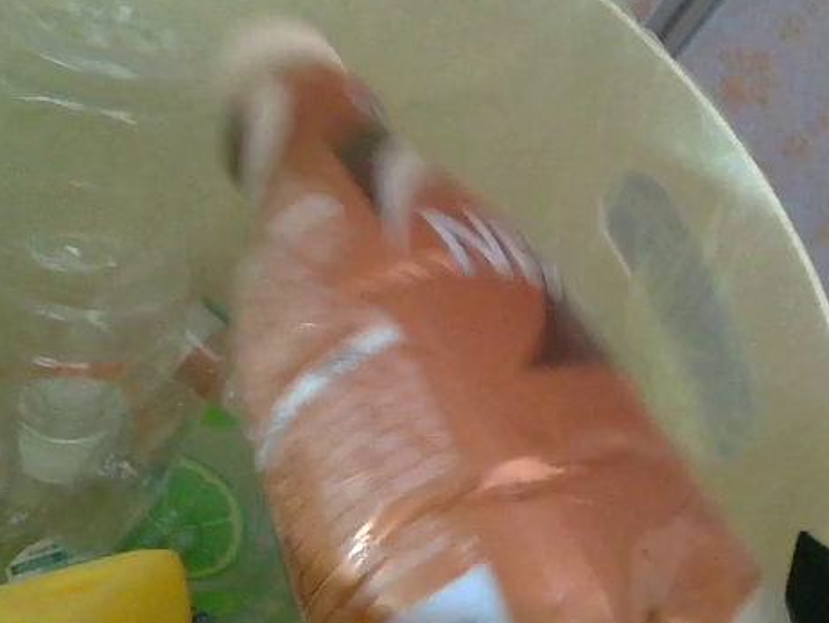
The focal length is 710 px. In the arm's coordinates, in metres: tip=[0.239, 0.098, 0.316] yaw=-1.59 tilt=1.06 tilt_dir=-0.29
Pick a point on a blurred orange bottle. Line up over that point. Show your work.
Blurred orange bottle: pixel (449, 467)
Where the gripper would land: (472, 574)
Error right in the image: about -0.002 m
Error up in the image: about 0.016 m
Image right, in the arm's axes = (cos(yaw), sin(yaw)) = (cos(-1.59), sin(-1.59)) = (-0.019, -1.000)
Image up, in the arm's axes = (-sin(yaw), cos(yaw)) = (1.000, -0.019)
Move = error right * image right + error up * image up = -0.002 * (-0.019, -1.000) + 0.016 * (1.000, -0.019) = (0.016, 0.002) m
Goal = tip + move = (0.239, 0.098) + (0.016, 0.002) = (0.255, 0.100) m
Length of the move = sqrt(0.016^2 + 0.002^2) = 0.016 m
Already lined up (within 0.02 m)? 0.016 < 0.02, so yes
